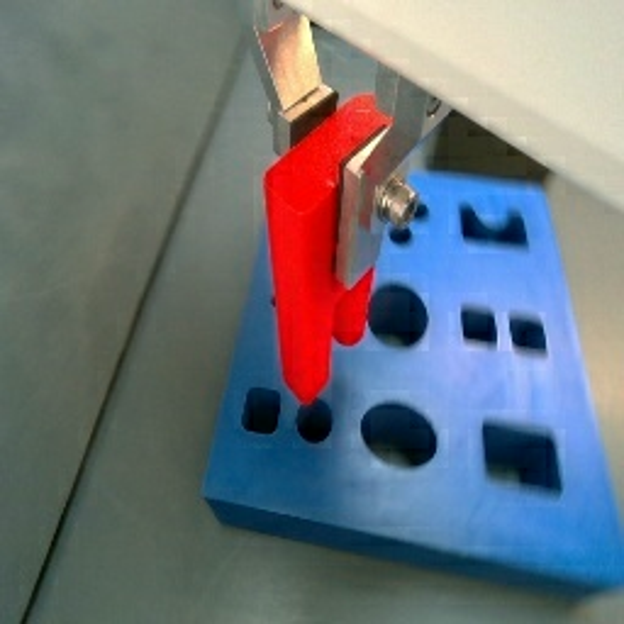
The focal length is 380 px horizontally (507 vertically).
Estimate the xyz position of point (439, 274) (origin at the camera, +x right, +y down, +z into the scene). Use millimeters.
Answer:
(100, -22, 281)

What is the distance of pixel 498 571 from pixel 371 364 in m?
0.112

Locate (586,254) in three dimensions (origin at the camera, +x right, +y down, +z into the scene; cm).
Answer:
(26.2, -4.2, 35.1)

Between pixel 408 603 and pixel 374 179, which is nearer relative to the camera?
pixel 374 179

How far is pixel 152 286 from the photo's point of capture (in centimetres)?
34.6

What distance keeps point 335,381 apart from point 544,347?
14.3 cm

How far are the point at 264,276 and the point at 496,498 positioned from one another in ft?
0.600

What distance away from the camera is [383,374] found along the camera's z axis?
0.247 metres

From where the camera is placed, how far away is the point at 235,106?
469 mm

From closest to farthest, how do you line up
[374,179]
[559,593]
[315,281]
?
[374,179] → [315,281] → [559,593]

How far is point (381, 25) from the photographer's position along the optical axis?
7.5cm

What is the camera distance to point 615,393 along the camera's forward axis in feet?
0.951

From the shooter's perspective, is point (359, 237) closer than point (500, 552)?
Yes

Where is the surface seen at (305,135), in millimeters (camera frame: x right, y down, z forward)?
(0, -47, 132)

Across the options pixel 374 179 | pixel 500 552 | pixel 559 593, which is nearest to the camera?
pixel 374 179

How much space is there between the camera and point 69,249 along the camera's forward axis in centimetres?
29.1

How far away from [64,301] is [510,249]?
338 millimetres

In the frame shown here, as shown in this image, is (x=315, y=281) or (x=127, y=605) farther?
(x=127, y=605)

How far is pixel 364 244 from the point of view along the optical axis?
0.125 meters

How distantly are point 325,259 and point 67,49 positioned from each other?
1.058 feet

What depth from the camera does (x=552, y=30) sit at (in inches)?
2.36

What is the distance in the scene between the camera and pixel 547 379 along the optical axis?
0.793 feet

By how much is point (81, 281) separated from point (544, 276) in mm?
350
